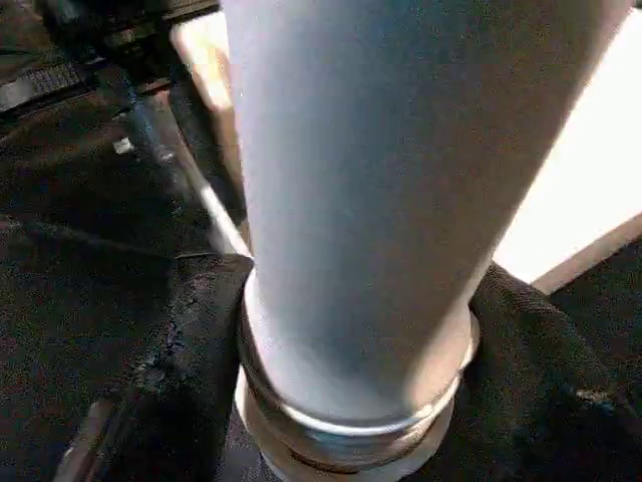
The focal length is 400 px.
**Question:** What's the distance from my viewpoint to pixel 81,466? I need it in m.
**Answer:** I'd estimate 0.052 m.

